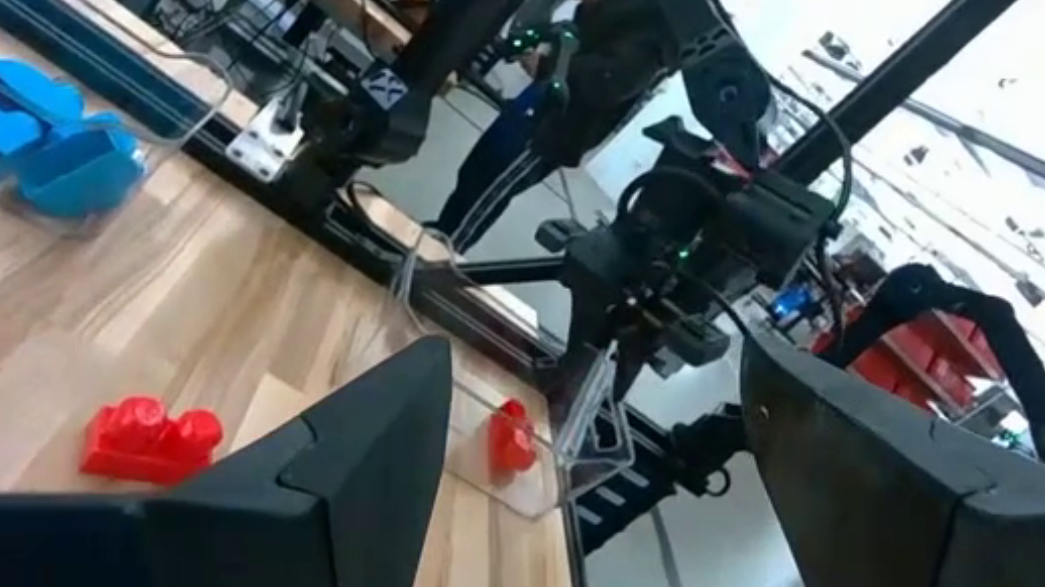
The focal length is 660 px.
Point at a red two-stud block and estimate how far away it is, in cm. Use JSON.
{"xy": [150, 448], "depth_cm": 36.1}
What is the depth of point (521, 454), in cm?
60.5
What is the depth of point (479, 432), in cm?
61.2
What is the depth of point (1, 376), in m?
0.352
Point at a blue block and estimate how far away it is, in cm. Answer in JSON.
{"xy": [79, 176], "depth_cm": 44.0}
